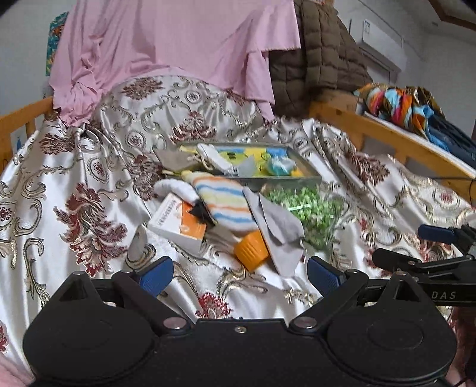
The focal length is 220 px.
> Suppose both were swapped for identical balls at the same spots. Which ball would appear tinier, the white drawstring pouch or the orange ribbed cap @ (251, 250)?
The white drawstring pouch
> Viewing this photo on a small screen that starts at the top and scrolls down, which of the orange ribbed cap @ (251, 250) or the white drawstring pouch comes into view first?
The white drawstring pouch
